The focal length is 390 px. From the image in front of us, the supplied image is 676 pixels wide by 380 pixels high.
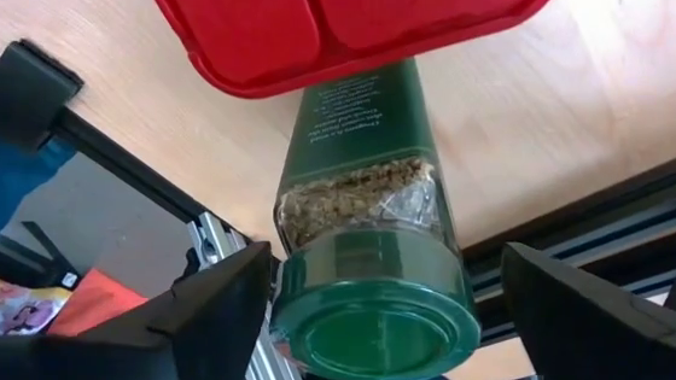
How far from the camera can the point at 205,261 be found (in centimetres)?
21.8

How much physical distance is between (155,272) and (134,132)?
5.162 feet

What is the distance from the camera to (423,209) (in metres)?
0.086

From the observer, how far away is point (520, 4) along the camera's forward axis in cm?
6.0

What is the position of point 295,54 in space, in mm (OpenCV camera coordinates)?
(-7, -23, 68)

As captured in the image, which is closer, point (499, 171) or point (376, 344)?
point (376, 344)

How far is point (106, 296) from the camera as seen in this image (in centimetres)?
160.1

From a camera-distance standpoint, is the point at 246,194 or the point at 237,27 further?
the point at 246,194

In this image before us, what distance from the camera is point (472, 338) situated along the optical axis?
8.1 centimetres

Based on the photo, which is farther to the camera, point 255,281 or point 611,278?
point 611,278

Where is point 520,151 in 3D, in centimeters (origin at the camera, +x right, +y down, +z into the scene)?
(8.1, -1.7, 17.2)

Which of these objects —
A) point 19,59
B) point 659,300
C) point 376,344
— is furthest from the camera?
point 659,300

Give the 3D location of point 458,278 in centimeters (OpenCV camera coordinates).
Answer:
(2.5, 1.8, 8.1)

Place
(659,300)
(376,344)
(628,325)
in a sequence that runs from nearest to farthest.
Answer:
(628,325) → (376,344) → (659,300)

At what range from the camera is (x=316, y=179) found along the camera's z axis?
95mm

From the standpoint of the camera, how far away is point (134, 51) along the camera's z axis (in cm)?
15.5

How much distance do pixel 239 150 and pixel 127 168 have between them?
2.40 inches

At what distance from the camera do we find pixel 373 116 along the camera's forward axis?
0.345 feet

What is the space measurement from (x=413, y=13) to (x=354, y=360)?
2.84 inches

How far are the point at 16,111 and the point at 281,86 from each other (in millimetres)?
159

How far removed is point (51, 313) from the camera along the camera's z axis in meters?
1.448

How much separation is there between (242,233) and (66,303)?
65.01 inches

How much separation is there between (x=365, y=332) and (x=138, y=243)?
1580 millimetres
